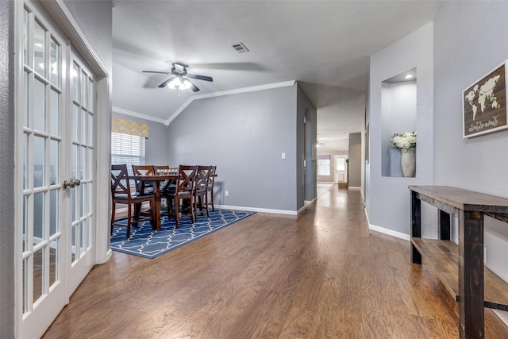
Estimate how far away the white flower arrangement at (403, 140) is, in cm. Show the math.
Endpoints: (391, 142), (416, 139)
Real span ~ 31.3 cm
Apparent span = sqrt((416 - 391)**2 + (142 - 139)**2) = 25 px
Focal length ~ 240 px
Distance from the camera = focal length * real span / apparent span = 240 * 31.3 / 25 = 300.5 cm
